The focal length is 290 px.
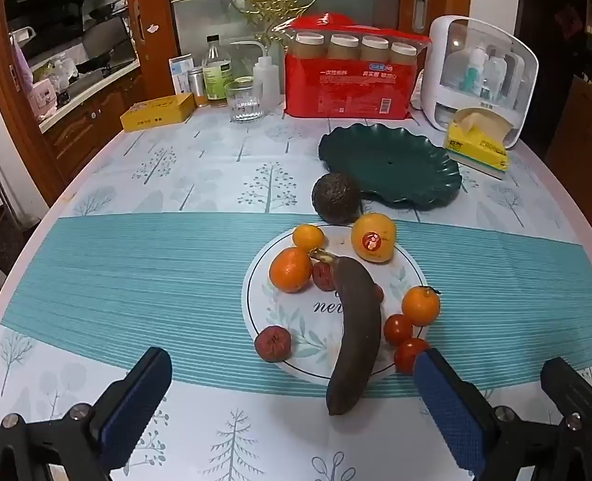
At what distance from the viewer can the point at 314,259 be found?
11.71 inches

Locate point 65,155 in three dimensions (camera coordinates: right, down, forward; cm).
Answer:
(-116.6, -47.3, 108.3)

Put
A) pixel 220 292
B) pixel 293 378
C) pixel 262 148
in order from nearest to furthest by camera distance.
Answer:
1. pixel 293 378
2. pixel 220 292
3. pixel 262 148

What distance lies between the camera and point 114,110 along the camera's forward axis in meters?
1.44

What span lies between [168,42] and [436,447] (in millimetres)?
987

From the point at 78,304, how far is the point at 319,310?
11.86 inches

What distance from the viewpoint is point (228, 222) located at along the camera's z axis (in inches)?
14.75

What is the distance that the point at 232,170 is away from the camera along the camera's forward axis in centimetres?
45.9

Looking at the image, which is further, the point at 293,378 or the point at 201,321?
the point at 201,321

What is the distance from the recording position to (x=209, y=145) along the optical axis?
53.0 centimetres

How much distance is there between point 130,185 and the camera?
45.2cm

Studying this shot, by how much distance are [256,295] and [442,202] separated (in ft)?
1.02

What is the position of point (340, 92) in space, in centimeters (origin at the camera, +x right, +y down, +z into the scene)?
(9.5, -31.5, 55.1)

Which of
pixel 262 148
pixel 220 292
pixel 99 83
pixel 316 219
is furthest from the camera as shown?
pixel 99 83

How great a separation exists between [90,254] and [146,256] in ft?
0.34

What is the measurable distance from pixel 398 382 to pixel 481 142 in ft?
1.55

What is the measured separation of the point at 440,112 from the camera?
565mm

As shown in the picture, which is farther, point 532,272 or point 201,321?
point 532,272

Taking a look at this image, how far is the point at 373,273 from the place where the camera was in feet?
1.04

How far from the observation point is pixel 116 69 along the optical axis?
149.3 cm

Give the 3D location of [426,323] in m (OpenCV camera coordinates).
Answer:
(0.129, 0.079, 0.255)

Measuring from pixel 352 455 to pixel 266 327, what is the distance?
147 mm
